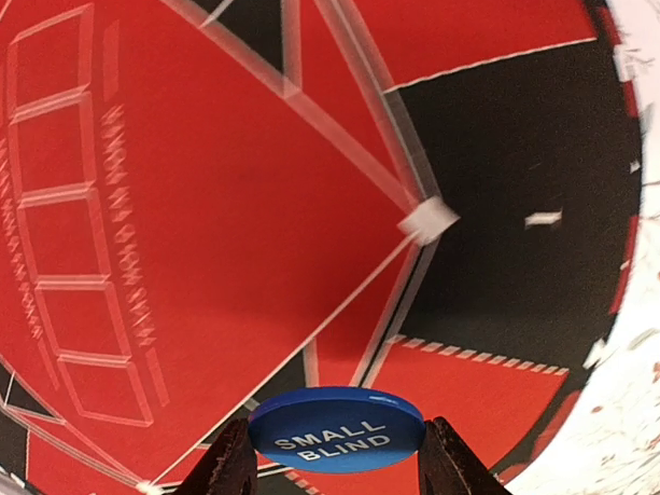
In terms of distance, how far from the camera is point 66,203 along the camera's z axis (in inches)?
4.70

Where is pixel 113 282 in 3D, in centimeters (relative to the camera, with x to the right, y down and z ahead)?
(-8.5, 1.3, 12.7)

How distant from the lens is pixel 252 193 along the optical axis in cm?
11.8

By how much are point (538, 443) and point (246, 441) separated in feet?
0.50

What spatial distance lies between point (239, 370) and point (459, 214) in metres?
0.10

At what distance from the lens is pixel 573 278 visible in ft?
0.41

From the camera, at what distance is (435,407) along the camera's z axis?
0.14 meters

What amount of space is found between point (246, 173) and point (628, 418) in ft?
0.79

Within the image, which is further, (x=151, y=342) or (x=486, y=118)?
(x=151, y=342)

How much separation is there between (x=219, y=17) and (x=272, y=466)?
0.606 ft

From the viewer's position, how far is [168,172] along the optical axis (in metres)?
0.12

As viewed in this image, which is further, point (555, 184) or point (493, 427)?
point (493, 427)

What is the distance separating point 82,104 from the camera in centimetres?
10.9

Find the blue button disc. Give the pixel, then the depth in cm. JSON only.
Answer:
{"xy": [337, 424], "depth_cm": 8.2}

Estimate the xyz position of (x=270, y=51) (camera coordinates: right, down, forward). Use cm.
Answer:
(-1.9, -6.3, 10.6)

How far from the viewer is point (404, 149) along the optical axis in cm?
11.4

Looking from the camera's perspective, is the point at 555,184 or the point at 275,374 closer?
the point at 555,184

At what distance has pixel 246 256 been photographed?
0.12 metres
